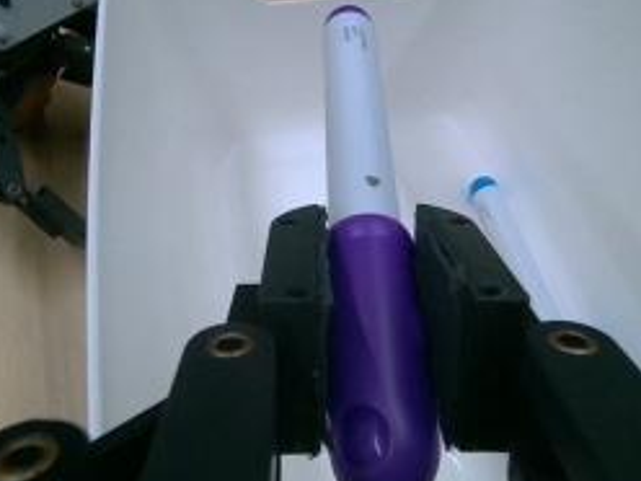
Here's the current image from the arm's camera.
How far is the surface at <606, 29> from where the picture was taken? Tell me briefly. From where the picture was taken, the surface at <606, 29> is about 21.2 cm away.
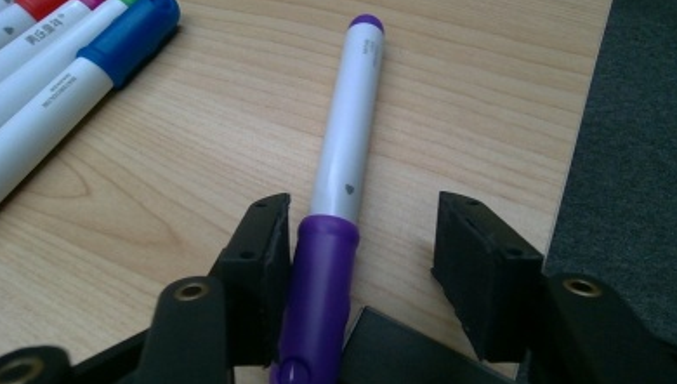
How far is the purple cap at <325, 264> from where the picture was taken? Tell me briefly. From where the picture was taken, the purple cap at <325, 264> is about 8.6 cm away.
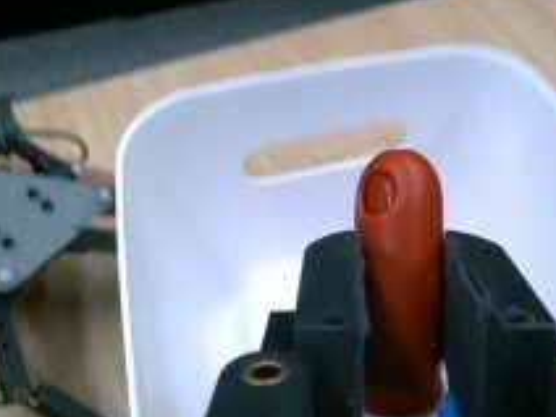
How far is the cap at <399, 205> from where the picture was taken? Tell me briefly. From where the picture was taken, the cap at <399, 205> is about 9.4 cm away.
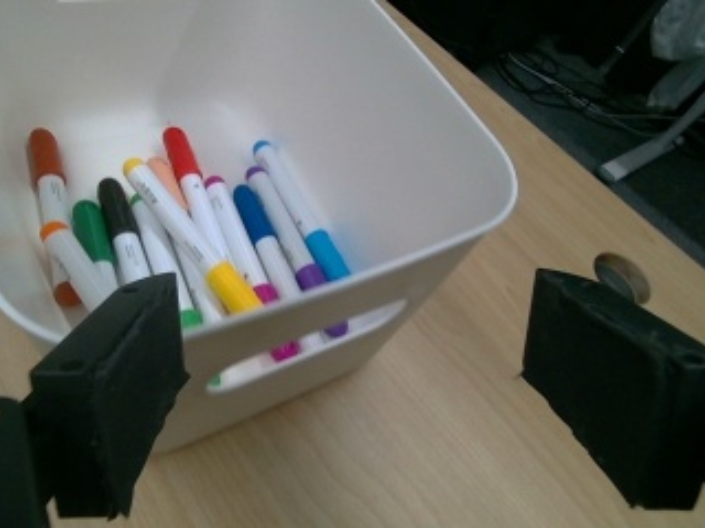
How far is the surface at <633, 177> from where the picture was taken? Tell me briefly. From where the picture was taken, the surface at <633, 177> is about 169.9 cm away.
